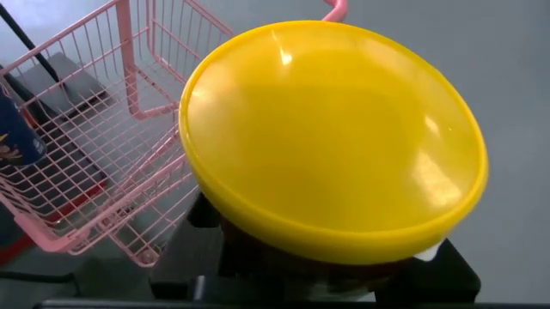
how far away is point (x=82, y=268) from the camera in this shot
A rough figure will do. 0.95 metres, roughly.
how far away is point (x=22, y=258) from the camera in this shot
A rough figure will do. 0.92 metres, roughly.
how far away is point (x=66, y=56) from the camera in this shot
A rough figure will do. 1.29 metres, roughly.
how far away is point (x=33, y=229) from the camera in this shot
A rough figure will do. 0.39 metres, roughly.
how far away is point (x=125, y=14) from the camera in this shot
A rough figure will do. 0.60 metres, roughly.
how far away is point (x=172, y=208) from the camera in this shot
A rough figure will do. 1.09 metres, roughly.
